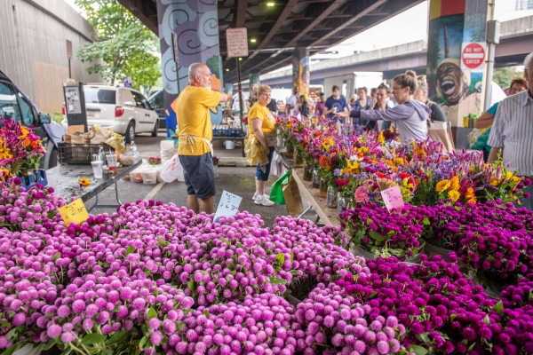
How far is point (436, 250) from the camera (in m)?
1.857
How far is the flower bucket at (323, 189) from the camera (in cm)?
309.6
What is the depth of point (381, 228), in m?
1.741
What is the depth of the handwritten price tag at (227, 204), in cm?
192.8
